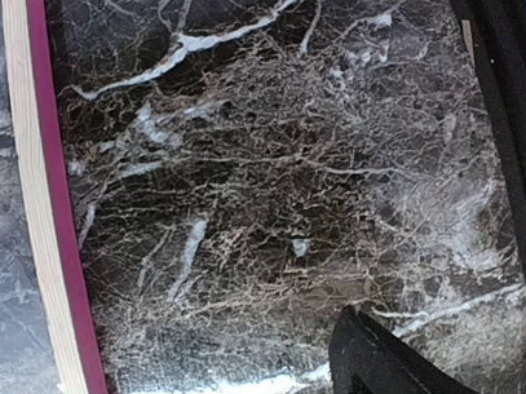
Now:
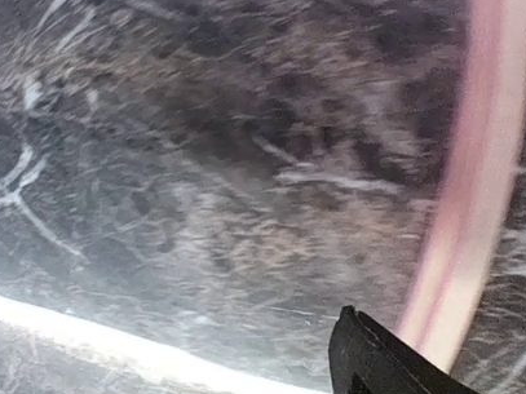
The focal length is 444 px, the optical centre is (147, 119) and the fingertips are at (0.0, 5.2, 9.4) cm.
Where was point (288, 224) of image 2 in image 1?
out of view
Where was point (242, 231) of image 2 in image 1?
out of view
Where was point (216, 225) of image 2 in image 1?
out of view
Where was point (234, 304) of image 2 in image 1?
out of view
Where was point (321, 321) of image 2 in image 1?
[5, 259]
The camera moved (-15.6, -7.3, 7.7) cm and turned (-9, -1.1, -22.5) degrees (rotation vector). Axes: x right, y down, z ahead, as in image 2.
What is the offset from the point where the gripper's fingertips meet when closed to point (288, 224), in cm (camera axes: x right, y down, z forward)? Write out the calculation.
In image 1: out of view, so can't triangulate
Depth by eye ≈ 16.0 cm
Right of the camera ≈ 5.4 cm
Down from the camera ≈ 4.0 cm
Offset = (right, down, depth) - fingertips = (5.4, 4.0, 16.0) - (0.0, 5.2, 9.4) = (5.4, -1.2, 6.6) cm
Between the fingers? no
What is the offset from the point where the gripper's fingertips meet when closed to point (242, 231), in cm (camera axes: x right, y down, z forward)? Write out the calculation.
In image 1: out of view, so can't triangulate
Depth by eye ≈ 16.5 cm
Right of the camera ≈ 3.7 cm
Down from the camera ≈ 4.3 cm
Offset = (right, down, depth) - fingertips = (3.7, 4.3, 16.5) - (0.0, 5.2, 9.4) = (3.7, -0.9, 7.1) cm
Between the fingers? no
